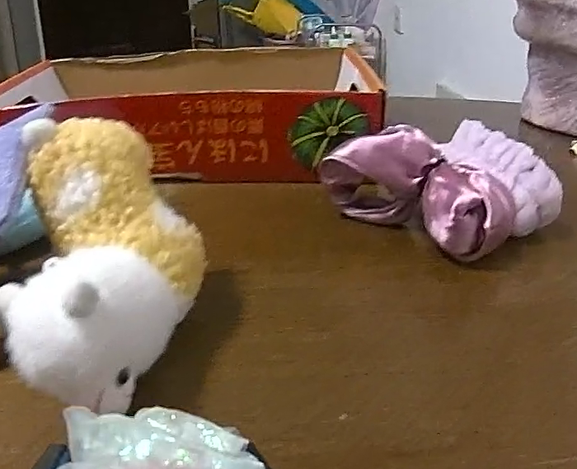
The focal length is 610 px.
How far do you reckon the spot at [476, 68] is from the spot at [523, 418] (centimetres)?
130.7 cm
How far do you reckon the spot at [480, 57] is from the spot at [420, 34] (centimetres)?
41.2 cm
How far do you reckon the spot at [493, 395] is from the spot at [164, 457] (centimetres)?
18.4 cm
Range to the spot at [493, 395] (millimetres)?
249 mm
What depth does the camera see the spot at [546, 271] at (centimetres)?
34.9 cm
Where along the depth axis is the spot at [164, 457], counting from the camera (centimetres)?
10.6 cm
